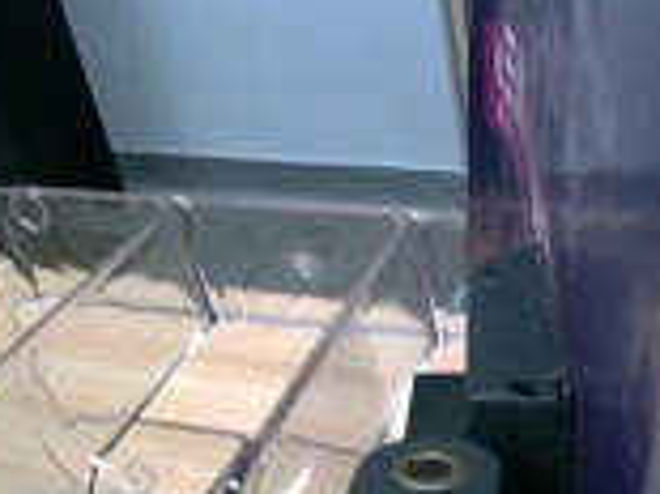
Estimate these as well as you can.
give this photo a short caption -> empty clear divided organizer, close up
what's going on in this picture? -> a clear plastic organizer with dividers sits on a light wood-look surface, with a shiny dark purple item and some black parts on the right and a pale blue panel behind.
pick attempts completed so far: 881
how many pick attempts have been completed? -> 881 pick attempts have been completed so far.
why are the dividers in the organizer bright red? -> they're not red, they're clear
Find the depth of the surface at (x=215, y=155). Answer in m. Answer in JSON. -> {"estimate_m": 1.9}
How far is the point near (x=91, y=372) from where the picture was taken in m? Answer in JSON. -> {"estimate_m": 0.3}
